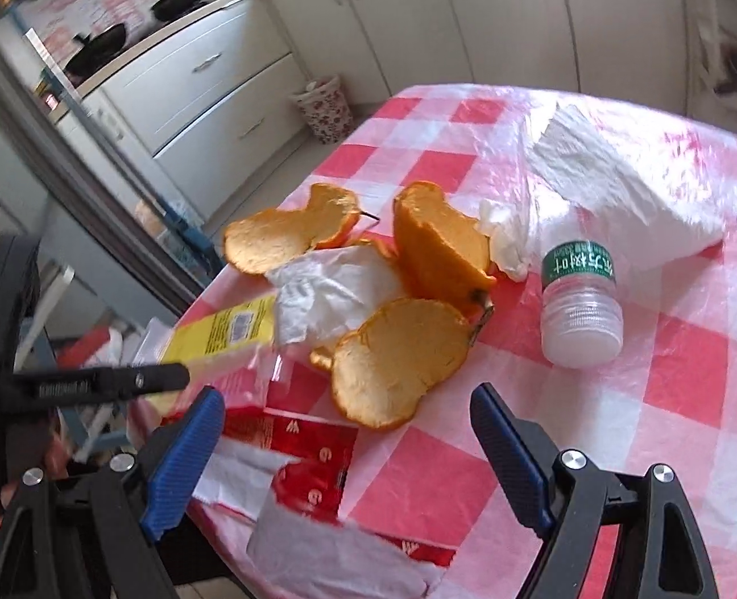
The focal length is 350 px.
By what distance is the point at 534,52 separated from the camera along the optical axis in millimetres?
776

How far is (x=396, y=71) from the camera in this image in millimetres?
1116

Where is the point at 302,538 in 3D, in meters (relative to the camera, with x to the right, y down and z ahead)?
(-0.025, 0.098, 0.118)

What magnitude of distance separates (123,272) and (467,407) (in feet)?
1.941

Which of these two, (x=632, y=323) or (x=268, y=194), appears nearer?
(x=632, y=323)

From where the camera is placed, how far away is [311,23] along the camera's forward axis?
105.0 cm

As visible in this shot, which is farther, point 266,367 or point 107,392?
point 266,367

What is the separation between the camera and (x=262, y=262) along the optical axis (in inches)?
10.78

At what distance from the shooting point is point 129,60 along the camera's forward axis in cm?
72.3

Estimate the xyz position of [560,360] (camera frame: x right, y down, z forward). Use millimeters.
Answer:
(89, 28, 142)

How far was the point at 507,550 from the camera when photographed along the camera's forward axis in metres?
0.118

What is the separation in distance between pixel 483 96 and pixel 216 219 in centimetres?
112.2

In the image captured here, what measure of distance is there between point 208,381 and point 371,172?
9.28 inches

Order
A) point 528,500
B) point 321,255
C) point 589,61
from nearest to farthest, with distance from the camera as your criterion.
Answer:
point 528,500 → point 321,255 → point 589,61

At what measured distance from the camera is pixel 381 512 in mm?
148

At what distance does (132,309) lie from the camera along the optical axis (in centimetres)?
52.4

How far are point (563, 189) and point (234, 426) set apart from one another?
0.229 metres

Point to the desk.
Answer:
[689,405]
